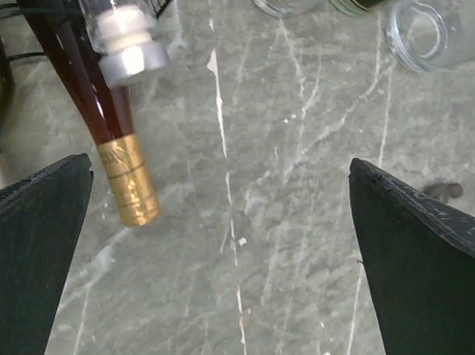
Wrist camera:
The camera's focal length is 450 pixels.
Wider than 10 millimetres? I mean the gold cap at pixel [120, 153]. Yes
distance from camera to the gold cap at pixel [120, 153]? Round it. About 31 centimetres
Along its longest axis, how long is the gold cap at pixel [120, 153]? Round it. About 6 centimetres
